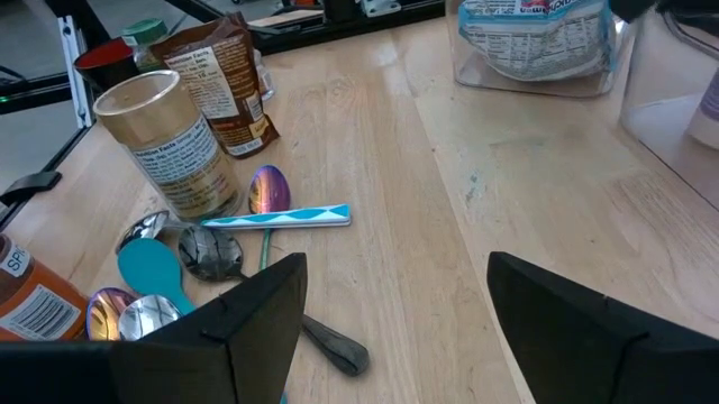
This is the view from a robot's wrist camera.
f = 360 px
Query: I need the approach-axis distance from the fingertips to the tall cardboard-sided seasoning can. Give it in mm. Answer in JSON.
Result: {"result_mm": 147}
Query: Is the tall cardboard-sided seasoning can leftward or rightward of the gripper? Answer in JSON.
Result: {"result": "left"}
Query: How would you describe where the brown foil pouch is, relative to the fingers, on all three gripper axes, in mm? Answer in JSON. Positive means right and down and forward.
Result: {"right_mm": -134, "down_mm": -43, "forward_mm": 235}
